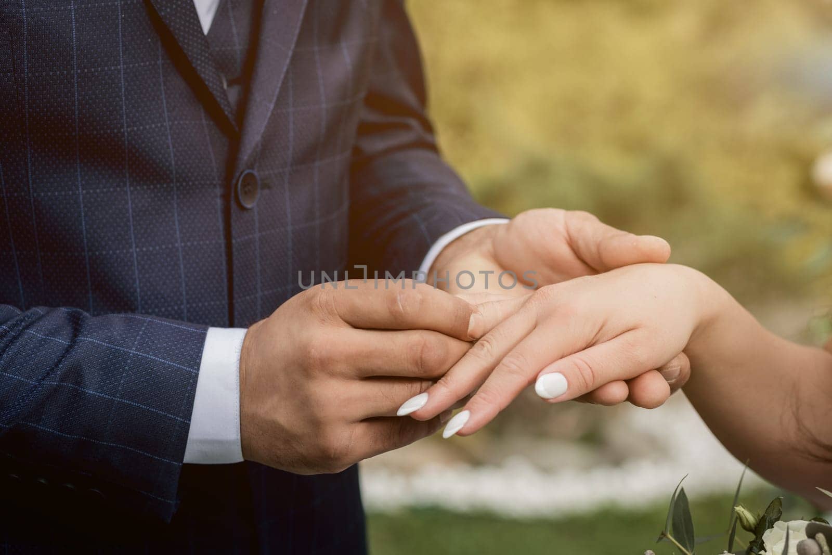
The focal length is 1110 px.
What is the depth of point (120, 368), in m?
0.591
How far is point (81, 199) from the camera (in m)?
0.645
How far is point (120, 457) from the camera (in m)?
0.593
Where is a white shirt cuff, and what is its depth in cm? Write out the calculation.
Position in the image: (216, 401)
Opposite edges: (210, 463), (224, 328)
Size in the image = sqrt((224 - 210)**2 + (463 - 328)**2) = 136 px
Real size ~ 7.3 cm
Distance from the camera = focal length * real size / size in the image = 1110 * 7.3 / 136 = 59.6 cm
